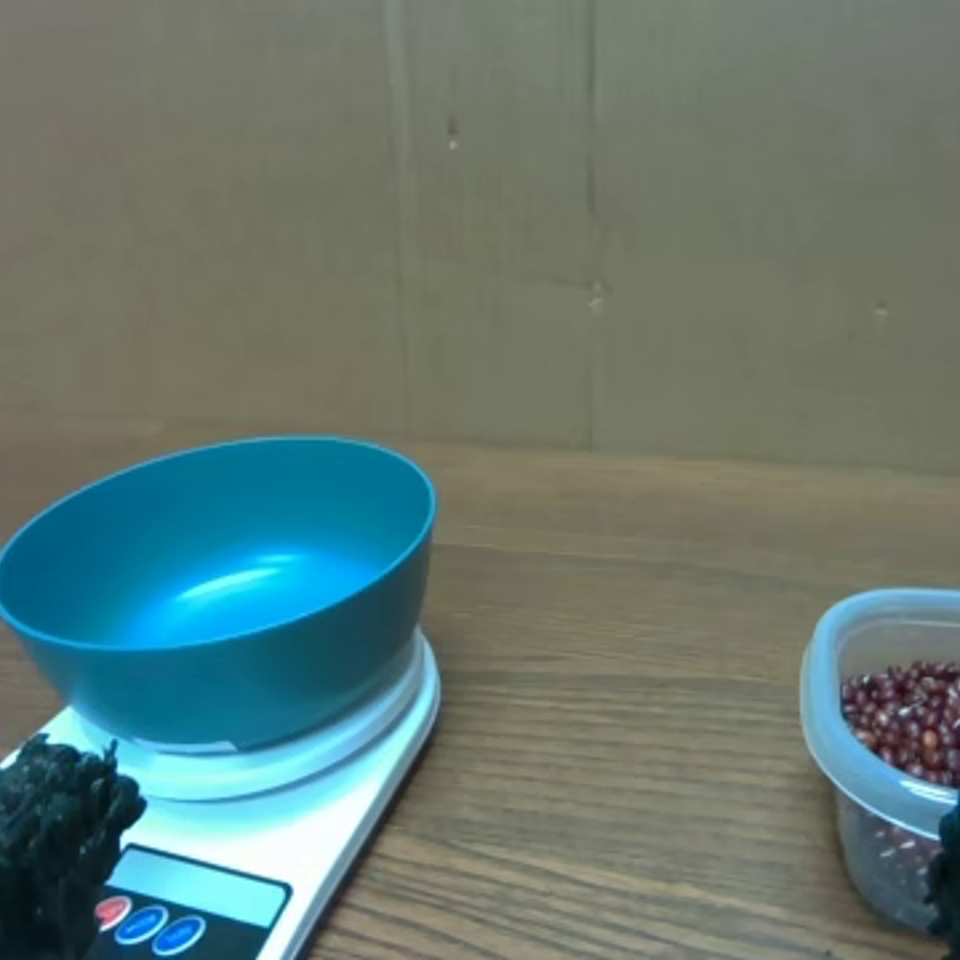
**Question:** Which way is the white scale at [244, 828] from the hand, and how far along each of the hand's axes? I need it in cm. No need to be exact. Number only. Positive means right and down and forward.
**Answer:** (-11, +17, +15)

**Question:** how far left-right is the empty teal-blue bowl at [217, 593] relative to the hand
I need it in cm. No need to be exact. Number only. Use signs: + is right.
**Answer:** -15

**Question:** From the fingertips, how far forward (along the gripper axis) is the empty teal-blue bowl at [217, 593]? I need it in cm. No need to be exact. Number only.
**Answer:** 27

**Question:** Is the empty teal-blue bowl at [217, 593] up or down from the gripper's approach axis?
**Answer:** down

